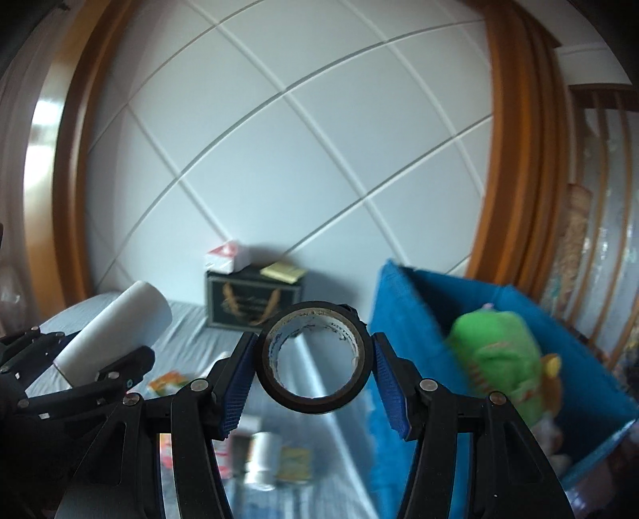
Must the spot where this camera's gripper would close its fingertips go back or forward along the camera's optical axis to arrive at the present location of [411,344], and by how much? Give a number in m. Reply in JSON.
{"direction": "forward", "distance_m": 0.167}

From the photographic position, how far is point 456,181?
2.391ft

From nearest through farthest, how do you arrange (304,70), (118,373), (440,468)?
(440,468)
(118,373)
(304,70)

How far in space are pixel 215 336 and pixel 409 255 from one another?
68.3 cm

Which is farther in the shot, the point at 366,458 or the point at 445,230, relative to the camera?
the point at 445,230

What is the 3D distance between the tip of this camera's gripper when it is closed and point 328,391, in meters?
0.482

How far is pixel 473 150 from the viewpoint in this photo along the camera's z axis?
68.9 centimetres

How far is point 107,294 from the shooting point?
2.332 ft

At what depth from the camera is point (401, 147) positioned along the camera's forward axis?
68.3 cm

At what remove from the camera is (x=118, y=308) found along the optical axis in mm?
129

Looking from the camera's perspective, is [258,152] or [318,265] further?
[318,265]

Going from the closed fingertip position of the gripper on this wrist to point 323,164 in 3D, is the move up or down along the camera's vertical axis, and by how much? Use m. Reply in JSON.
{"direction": "up", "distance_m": 0.365}

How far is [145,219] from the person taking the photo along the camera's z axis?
27.14 inches

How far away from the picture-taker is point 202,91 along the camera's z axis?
0.565 metres

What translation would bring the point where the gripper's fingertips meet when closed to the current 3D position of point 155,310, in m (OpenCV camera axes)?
(-0.117, -0.010, 0.021)

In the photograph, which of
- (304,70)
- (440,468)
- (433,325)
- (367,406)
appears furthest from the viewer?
(304,70)

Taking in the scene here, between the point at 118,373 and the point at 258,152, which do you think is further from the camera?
the point at 258,152

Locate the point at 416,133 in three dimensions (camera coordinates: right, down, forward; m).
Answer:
(0.333, -0.462, 0.667)

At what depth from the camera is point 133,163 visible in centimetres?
61.4

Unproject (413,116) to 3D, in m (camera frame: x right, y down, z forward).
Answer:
(0.325, -0.517, 0.646)

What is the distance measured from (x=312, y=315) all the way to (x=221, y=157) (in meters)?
0.711

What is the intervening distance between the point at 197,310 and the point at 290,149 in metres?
0.604

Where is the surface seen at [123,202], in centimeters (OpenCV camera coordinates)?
(-68.6, -25.4, 65.5)

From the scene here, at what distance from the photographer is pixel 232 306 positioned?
26.48 inches

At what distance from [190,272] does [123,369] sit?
738 mm

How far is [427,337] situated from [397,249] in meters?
0.573

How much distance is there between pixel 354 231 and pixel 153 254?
70.3cm
